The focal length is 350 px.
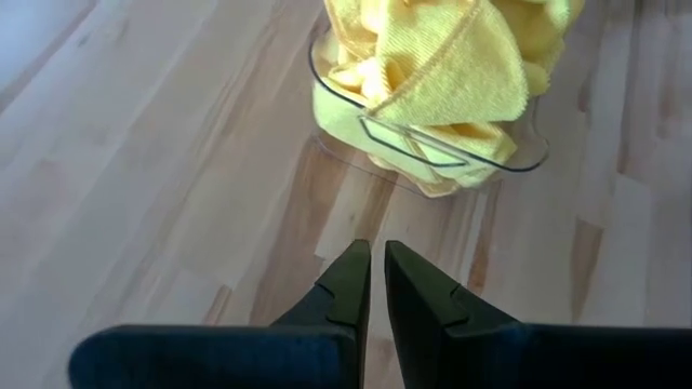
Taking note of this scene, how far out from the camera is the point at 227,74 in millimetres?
318

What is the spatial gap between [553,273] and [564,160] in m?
0.122

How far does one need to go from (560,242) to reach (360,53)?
0.849 feet

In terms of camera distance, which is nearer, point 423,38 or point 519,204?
point 423,38

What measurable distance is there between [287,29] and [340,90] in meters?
0.183

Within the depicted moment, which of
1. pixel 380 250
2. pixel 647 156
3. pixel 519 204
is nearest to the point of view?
pixel 380 250

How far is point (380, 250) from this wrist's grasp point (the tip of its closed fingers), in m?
0.190

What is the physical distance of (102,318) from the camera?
0.246 meters

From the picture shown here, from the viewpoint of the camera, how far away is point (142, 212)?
27.0 centimetres

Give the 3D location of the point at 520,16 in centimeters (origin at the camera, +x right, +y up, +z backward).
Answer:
(11.4, 12.0, -23.0)

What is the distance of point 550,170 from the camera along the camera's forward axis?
354 millimetres

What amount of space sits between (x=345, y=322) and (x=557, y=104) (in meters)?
0.414

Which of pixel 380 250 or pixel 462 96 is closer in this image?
pixel 462 96

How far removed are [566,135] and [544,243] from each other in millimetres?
126

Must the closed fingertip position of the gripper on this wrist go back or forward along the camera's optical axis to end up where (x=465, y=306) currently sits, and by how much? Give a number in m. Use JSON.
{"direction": "back", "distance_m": 0.044}

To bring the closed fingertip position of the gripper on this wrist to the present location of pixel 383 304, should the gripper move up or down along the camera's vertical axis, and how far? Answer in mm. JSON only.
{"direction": "down", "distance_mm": 67}

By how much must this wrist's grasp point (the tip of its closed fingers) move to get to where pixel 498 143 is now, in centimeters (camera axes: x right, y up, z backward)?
(8.3, 5.3, -10.6)

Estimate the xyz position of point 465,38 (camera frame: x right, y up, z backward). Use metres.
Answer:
(0.064, 0.087, -0.190)

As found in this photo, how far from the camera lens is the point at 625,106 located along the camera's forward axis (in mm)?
398

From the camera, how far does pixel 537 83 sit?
0.226 meters

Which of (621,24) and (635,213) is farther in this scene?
(621,24)

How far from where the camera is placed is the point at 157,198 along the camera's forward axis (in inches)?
10.84

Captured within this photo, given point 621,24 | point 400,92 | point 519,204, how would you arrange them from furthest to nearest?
point 621,24 → point 519,204 → point 400,92

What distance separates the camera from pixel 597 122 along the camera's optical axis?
38.4 cm

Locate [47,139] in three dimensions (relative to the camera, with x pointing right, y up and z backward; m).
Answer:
(-0.237, 0.046, -0.272)

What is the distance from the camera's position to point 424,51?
8.60 inches

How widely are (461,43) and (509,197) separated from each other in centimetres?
19.4
